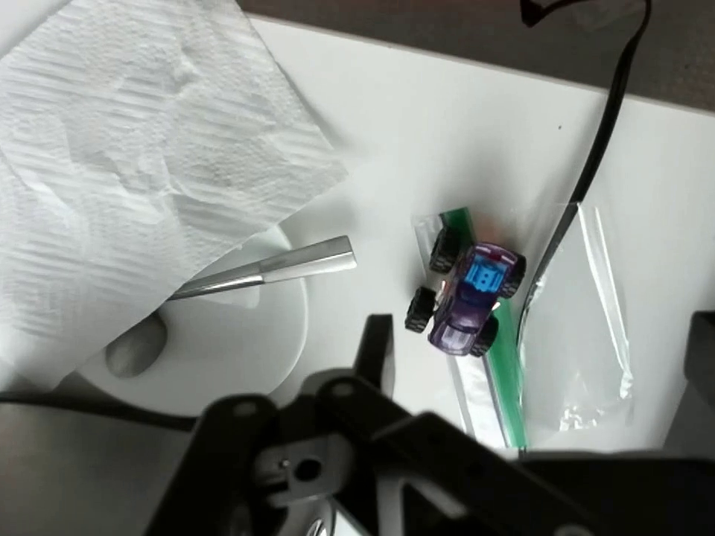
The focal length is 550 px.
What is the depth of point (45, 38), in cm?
29.2
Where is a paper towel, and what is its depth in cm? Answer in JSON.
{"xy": [121, 135], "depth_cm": 30.2}
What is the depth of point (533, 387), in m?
0.36
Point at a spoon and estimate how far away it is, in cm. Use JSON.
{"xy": [286, 266], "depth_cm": 31.9}
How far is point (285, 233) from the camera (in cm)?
32.9
